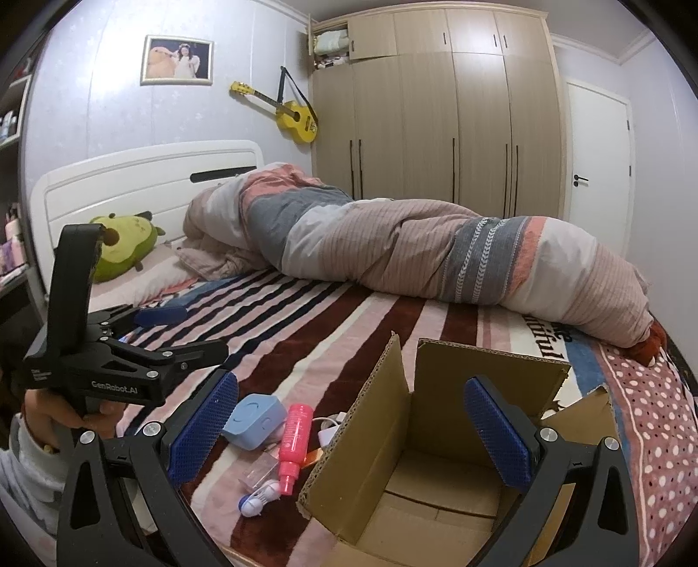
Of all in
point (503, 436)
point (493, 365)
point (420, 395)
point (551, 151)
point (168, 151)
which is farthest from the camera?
point (551, 151)

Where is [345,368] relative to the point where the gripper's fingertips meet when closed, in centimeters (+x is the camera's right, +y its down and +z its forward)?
(-0.6, 8.1, 30.5)

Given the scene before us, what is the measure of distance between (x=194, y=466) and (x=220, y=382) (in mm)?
39

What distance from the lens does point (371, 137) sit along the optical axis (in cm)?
192.4

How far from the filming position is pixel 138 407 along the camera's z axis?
1.125ft

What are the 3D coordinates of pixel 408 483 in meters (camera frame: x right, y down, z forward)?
(0.065, 0.202, 0.234)

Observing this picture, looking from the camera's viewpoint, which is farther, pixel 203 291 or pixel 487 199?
pixel 487 199

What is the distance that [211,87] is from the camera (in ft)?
3.655

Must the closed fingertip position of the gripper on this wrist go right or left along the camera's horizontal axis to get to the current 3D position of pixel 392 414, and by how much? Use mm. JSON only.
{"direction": "right", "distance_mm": 35}

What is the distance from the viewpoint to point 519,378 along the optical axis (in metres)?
0.173

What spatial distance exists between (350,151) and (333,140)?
0.202 meters

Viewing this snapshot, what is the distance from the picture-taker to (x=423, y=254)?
0.586 metres

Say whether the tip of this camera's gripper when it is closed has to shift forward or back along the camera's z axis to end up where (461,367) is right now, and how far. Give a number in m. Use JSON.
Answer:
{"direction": "forward", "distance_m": 0.064}

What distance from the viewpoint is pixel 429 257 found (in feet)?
1.904

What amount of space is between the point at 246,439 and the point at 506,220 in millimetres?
651

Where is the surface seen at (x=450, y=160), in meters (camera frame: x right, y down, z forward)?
(0.775, -1.036, 1.738)

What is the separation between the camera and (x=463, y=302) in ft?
1.960

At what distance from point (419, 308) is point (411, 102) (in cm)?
188.0

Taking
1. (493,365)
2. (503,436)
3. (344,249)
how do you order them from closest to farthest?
(503,436) → (493,365) → (344,249)

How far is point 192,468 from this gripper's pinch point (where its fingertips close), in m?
0.086

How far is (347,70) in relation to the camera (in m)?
1.703

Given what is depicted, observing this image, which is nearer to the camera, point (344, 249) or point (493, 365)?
point (493, 365)

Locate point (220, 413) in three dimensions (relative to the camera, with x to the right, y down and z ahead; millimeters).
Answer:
(-53, 49, 96)

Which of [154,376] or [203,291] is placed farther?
[203,291]

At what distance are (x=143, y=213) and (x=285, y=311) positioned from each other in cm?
92.8

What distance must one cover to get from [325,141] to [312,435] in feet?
7.825

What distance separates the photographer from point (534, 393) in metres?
0.172
